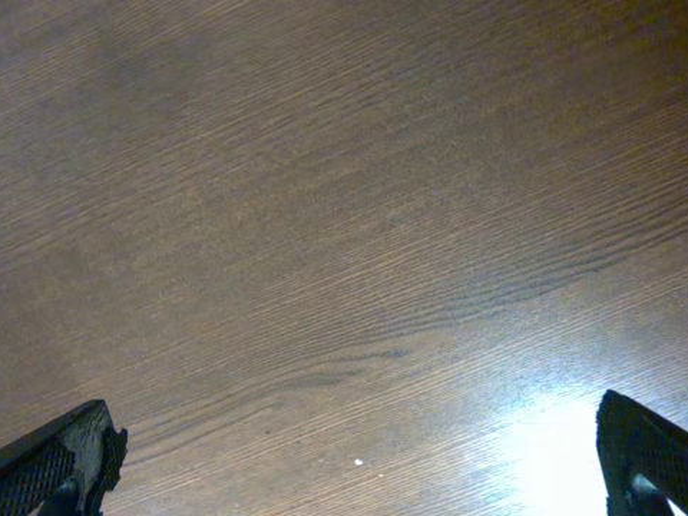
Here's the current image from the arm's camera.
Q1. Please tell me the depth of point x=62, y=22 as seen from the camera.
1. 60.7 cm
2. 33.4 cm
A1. 2

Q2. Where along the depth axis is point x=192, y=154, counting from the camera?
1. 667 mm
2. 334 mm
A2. 2

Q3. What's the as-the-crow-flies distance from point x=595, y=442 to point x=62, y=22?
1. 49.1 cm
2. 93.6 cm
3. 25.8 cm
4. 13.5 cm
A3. 1

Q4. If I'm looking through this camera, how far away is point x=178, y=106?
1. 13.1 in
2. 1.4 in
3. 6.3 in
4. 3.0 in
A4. 1

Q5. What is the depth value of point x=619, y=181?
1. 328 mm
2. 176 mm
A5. 1

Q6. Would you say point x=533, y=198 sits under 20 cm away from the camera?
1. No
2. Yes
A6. 1

